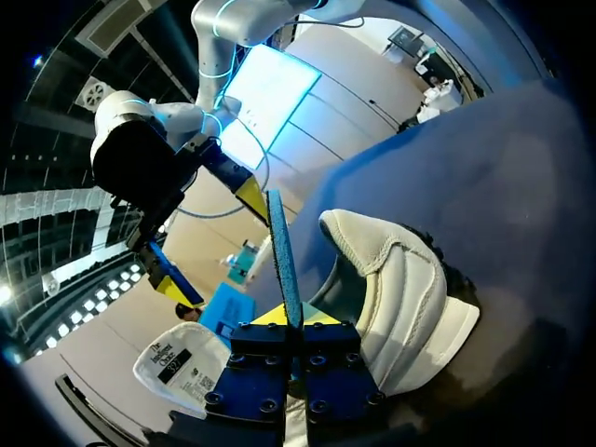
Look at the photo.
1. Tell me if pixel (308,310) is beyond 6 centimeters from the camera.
Yes
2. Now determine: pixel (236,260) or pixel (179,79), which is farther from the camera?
pixel (179,79)
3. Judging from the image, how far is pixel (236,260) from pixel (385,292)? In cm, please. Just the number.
186.9
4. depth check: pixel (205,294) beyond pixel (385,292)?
Yes
